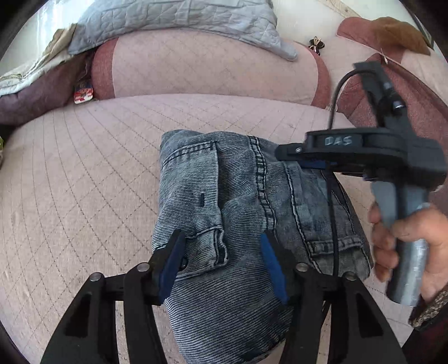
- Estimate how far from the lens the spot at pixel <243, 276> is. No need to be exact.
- around 9 centimeters
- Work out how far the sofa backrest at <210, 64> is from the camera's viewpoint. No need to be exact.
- around 36 centimeters
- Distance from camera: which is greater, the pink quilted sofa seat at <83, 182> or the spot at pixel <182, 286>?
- the pink quilted sofa seat at <83, 182>
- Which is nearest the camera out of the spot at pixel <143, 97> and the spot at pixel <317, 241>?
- the spot at pixel <317, 241>
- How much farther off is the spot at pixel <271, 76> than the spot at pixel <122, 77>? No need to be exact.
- around 8 centimeters
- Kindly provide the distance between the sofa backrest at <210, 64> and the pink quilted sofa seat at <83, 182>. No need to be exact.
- around 39 centimeters
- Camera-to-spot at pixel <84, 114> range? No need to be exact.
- around 28 centimeters
